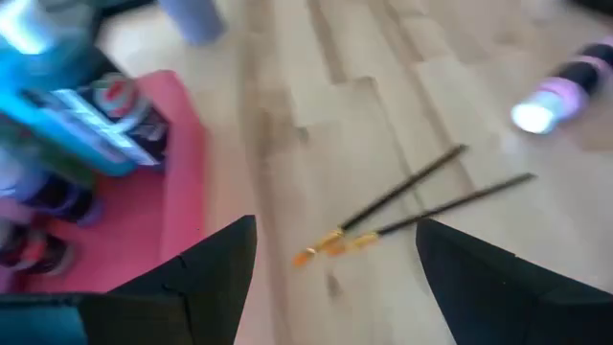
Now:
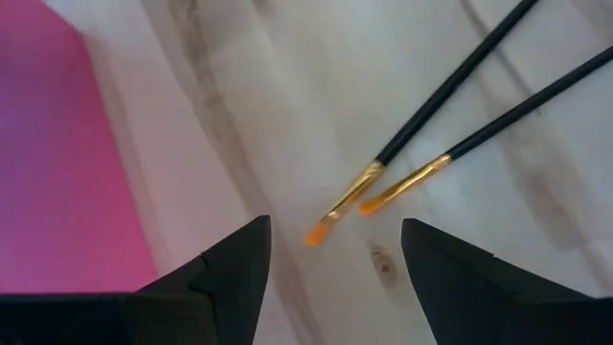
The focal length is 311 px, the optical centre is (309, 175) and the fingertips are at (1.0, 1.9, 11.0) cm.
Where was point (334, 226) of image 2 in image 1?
[312, 259]
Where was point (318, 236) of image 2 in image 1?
[301, 260]
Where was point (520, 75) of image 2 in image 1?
[422, 202]
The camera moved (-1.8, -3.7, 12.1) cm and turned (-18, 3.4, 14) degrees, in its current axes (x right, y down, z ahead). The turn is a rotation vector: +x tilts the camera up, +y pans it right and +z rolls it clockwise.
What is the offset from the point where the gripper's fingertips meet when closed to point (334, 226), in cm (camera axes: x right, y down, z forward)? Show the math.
Match in image 1: (312, 259)
Lens distortion: small
Without the rotation = (312, 259) rotated by (18, -3.4, -14) degrees = (302, 159)
Parallax in y = 159 - 226 = -67 px
Pixels from centre = 159 - 175 = -16 px
Depth = (focal length * move down - pixels from centre * move ahead) / parallax = (311 * (-3.7) - (-16) * 12.1) / (-67) = (-1150.7 - (-193.6)) / (-67) = -957.1 / (-67) = 14.3 cm
Right of the camera = (x - centre x) * depth / focal length = (334 - 309) * 14.3 / 311 = 1.1 cm
Down from the camera = (y - centre y) * depth / focal length = (226 - 175) * 14.3 / 311 = 2.3 cm
From the fingertips = (right, down, depth) - fingertips = (1.1, 2.3, 14.3) - (1.0, 1.9, 11.0) = (0.1, 0.4, 3.3) cm
If I closed now, would that point be between the fingertips? no
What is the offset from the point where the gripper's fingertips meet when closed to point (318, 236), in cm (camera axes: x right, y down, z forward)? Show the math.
Match in image 1: (301, 260)
Lens distortion: small
Without the rotation = (301, 260) rotated by (18, -3.4, -14) degrees = (292, 163)
Parallax in y = 163 - 236 = -73 px
Pixels from centre = 163 - 175 = -12 px
Depth = (focal length * move down - pixels from centre * move ahead) / parallax = (311 * (-3.7) - (-12) * 12.1) / (-73) = (-1150.7 - (-145.2)) / (-73) = -1005.5 / (-73) = 13.8 cm
Right of the camera = (x - centre x) * depth / focal length = (318 - 309) * 13.8 / 311 = 0.4 cm
Down from the camera = (y - centre y) * depth / focal length = (236 - 175) * 13.8 / 311 = 2.7 cm
From the fingertips = (right, down, depth) - fingertips = (0.4, 2.7, 13.8) - (1.0, 1.9, 11.0) = (-0.6, 0.8, 2.8) cm
If I closed now, would that point be between the fingertips? no
